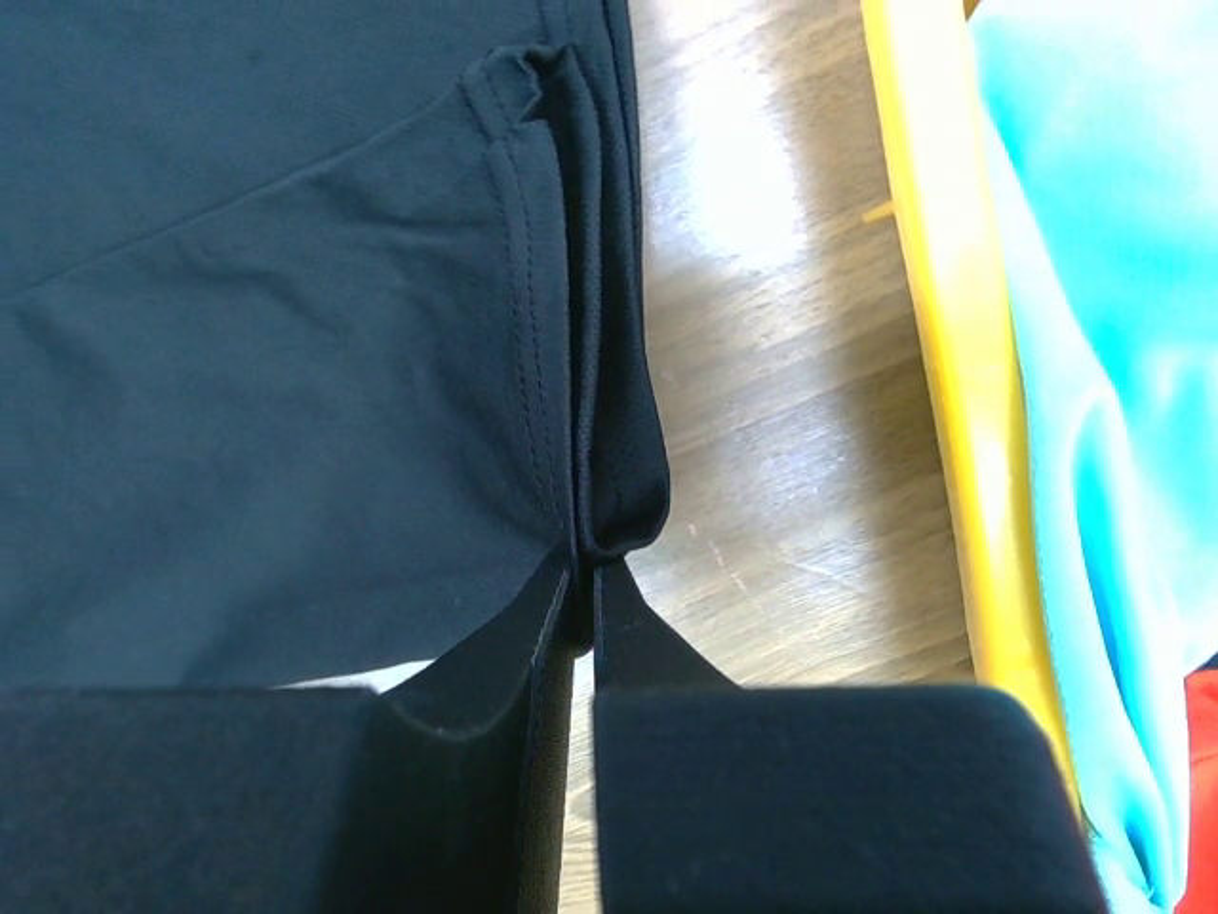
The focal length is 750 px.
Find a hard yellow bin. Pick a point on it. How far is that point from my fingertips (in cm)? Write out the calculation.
Where the fingertips would meet: at (583, 560), depth ≈ 14.9 cm
Hard yellow bin: at (920, 48), depth ≈ 11.0 cm
Ahead = object depth - fingertip depth = 11.0 - 14.9 = -3.9 cm
Right of the fingertips ≈ 5.2 cm
Down from the fingertips ≈ -8.1 cm
Total distance = √(ahead² + right² + down²) = √((-3.9)² + 5.2² + (-8.1)²) = 10.4 cm
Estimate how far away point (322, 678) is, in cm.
21.7
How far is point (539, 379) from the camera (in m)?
0.185
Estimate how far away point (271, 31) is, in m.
0.177
